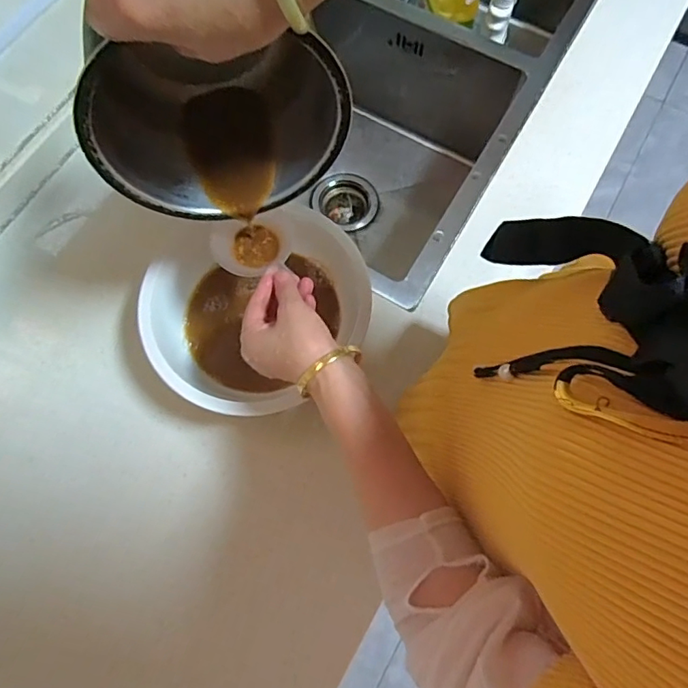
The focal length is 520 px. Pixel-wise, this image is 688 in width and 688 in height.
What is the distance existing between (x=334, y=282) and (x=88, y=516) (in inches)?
13.60

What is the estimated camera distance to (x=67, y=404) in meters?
0.553

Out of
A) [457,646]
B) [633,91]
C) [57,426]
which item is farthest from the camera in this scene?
[633,91]

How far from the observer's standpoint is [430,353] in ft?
1.889

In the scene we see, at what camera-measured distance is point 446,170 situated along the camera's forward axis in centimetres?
89.2

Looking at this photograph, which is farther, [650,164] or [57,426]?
[650,164]

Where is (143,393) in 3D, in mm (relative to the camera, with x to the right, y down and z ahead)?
(-213, 52, 553)

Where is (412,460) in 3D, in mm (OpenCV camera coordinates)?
(47, 79, 355)

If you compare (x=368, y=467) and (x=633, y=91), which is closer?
(x=368, y=467)

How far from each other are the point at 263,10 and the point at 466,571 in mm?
312

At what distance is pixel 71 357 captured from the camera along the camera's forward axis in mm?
568

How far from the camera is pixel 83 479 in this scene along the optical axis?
533mm

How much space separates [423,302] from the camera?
586mm

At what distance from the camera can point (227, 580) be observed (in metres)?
0.507

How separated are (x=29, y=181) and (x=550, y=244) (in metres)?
0.593

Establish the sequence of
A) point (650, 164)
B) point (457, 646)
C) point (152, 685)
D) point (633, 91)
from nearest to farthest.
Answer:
1. point (457, 646)
2. point (152, 685)
3. point (633, 91)
4. point (650, 164)

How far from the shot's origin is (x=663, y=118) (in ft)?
5.138

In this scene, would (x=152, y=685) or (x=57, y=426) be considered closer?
(x=152, y=685)

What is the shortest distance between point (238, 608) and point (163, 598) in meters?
0.073

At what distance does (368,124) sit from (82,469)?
0.712 metres

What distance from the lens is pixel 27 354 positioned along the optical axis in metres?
0.577

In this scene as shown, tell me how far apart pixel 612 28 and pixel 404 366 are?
545mm

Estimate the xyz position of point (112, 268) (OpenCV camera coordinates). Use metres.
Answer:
(-0.263, -0.085, 0.592)
